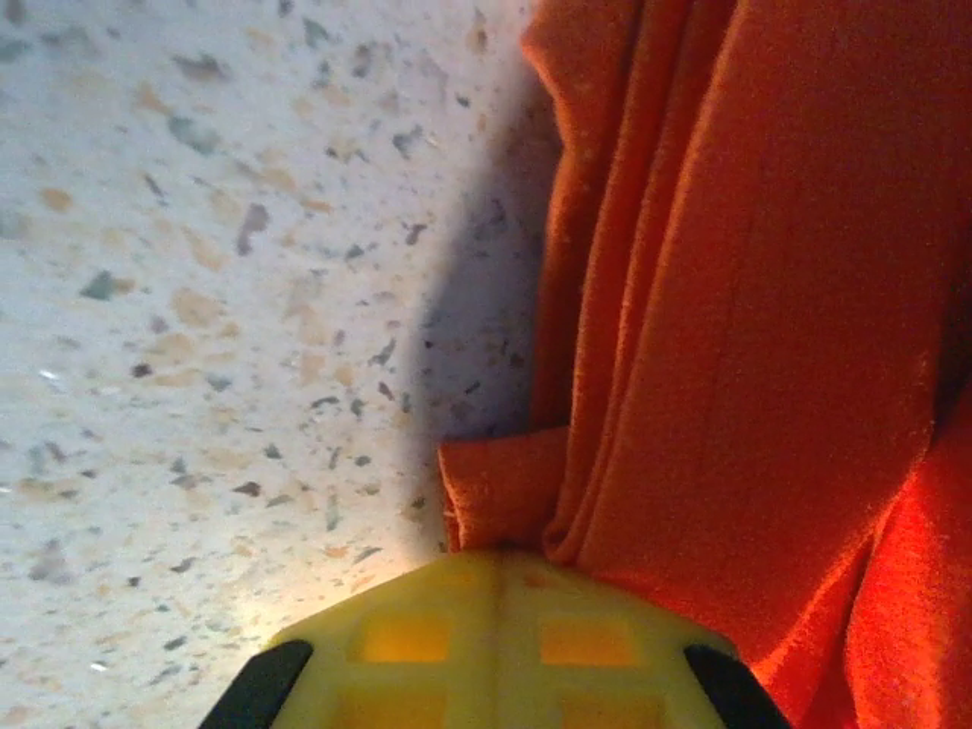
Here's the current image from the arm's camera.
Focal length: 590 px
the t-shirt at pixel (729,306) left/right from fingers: Right by 0.029 meters.
